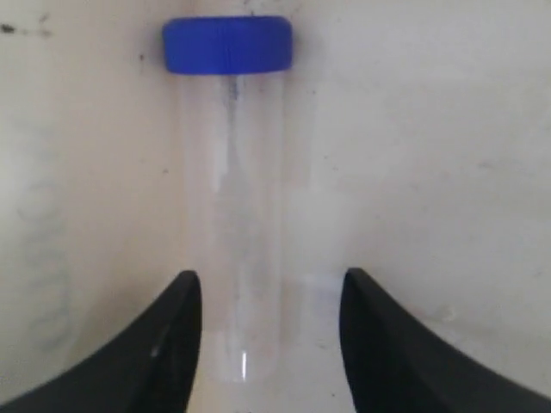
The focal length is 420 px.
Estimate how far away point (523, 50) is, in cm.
10.8
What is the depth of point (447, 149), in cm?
11.9
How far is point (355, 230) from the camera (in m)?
0.13
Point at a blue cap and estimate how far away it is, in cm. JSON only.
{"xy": [242, 45], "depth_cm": 10.4}
